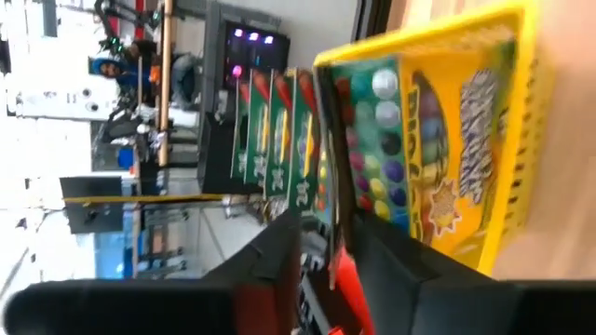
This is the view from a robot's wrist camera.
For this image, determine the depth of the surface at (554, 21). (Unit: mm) 148 mm
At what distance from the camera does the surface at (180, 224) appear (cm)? 438.6 cm
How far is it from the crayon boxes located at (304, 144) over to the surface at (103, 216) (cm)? 308.7 cm
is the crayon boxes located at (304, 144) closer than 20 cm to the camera yes
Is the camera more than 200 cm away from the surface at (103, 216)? yes
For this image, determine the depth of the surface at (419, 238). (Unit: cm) 10.0 cm
